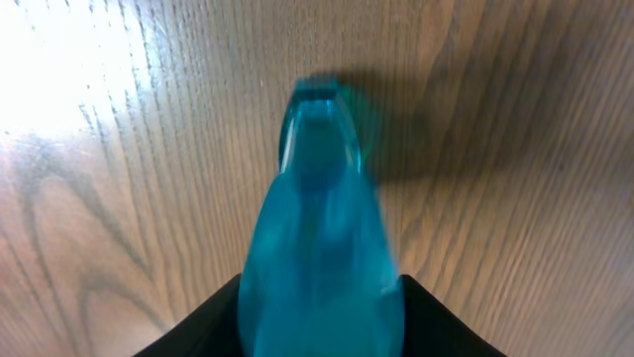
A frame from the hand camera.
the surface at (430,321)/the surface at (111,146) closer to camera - The surface at (430,321).
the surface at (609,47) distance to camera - 16.8cm.
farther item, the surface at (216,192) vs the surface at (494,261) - The surface at (494,261).
